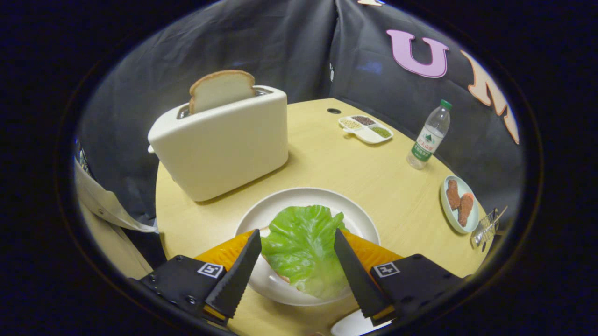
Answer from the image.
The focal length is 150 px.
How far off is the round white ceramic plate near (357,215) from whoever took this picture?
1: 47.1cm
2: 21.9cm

2

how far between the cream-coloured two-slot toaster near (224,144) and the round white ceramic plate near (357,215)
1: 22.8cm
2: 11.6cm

1

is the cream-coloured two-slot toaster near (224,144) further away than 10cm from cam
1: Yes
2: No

1

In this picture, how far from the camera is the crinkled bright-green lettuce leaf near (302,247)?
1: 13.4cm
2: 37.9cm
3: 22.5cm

1

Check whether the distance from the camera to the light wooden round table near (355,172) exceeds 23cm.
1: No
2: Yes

2

